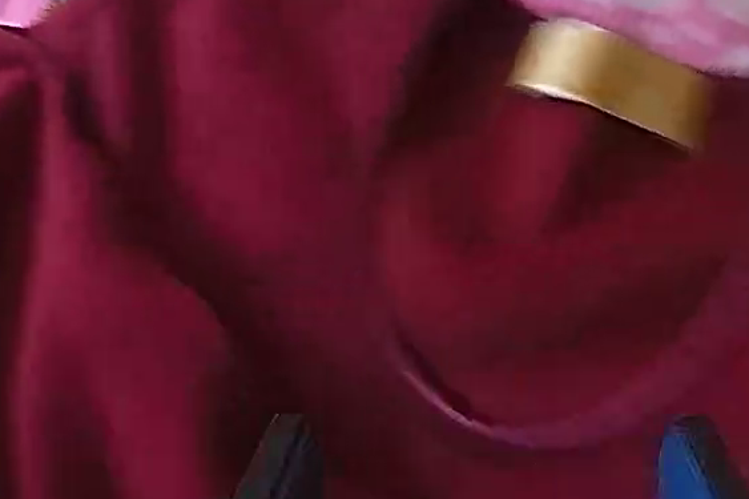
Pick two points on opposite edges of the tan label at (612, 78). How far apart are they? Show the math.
Real size ≈ 4.8 cm
Opposite edges: (521, 45), (707, 113)
Size in the image = √((707 - 521)² + (113 - 45)²) = 198 px
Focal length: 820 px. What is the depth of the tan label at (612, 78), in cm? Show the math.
Distance = focal length × real size / size in the image = 820 × 4.8 / 198 = 19.9 cm
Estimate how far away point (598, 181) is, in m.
0.18
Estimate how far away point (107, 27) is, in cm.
22.2
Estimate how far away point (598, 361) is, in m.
0.17
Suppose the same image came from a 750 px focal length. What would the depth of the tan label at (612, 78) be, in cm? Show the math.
Distance = focal length × real size / size in the image = 750 × 4.8 / 198 = 18.2 cm
